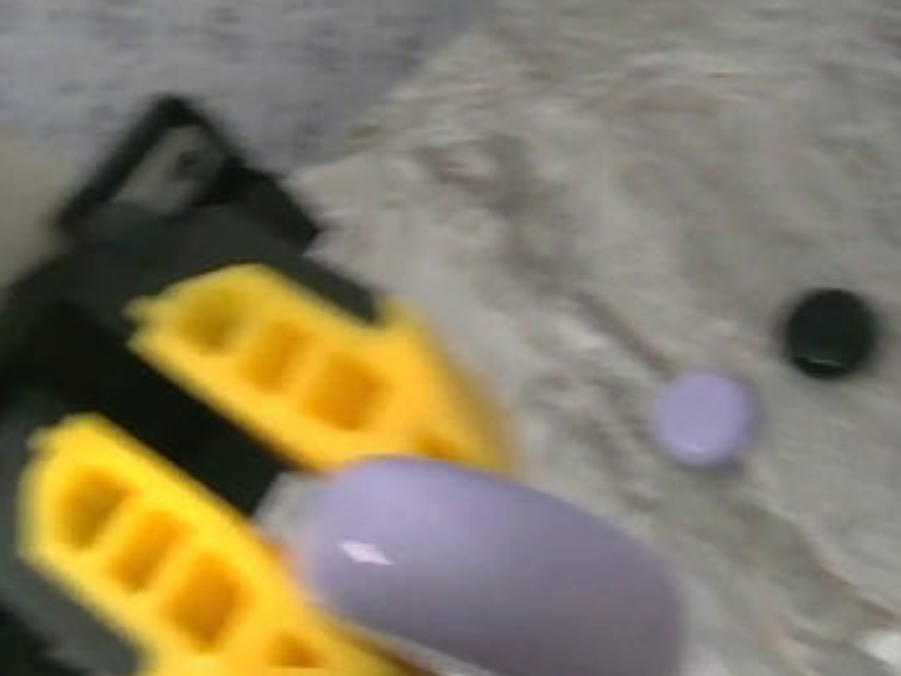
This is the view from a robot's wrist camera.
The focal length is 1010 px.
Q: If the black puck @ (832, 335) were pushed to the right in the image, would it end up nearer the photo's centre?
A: no
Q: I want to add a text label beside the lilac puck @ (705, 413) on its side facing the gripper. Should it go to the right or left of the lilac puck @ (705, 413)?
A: left
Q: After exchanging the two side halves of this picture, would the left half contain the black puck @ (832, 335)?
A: yes
